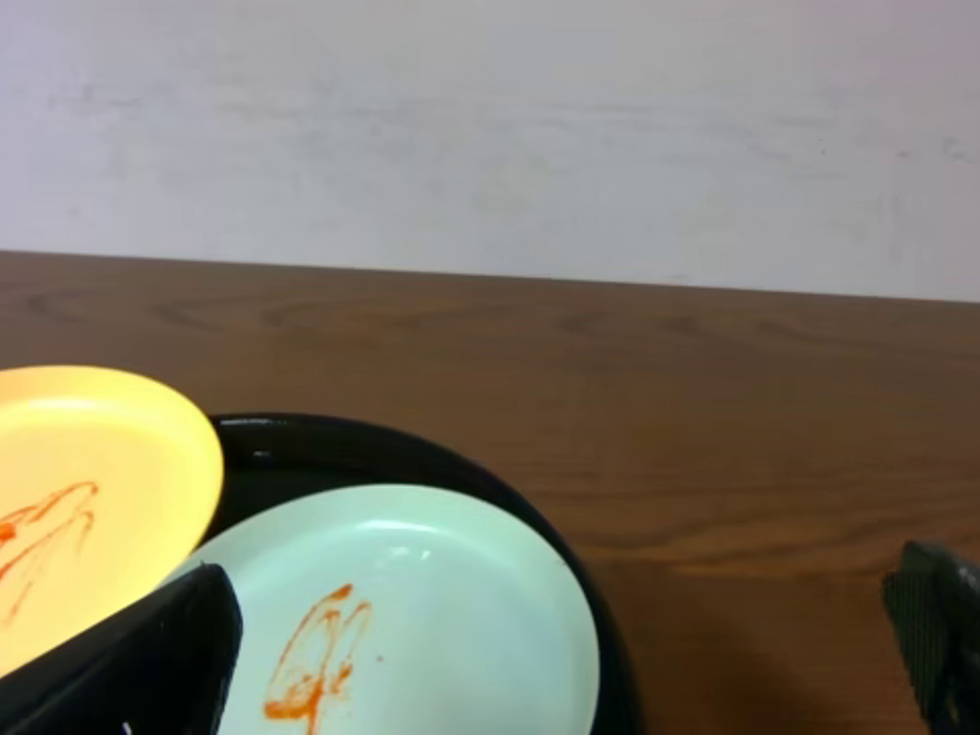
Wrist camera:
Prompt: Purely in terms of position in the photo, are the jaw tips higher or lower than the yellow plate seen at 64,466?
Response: The jaw tips are lower in the photo.

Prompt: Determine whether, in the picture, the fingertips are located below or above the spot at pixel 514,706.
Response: In the picture, the fingertips are above the spot at pixel 514,706.

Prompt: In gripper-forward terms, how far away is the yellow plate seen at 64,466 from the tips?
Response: That'd be 7.9 inches.

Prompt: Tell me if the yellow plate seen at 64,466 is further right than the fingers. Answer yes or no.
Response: no

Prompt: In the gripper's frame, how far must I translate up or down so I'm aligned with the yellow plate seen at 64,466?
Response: The gripper should go 4.3 inches down.

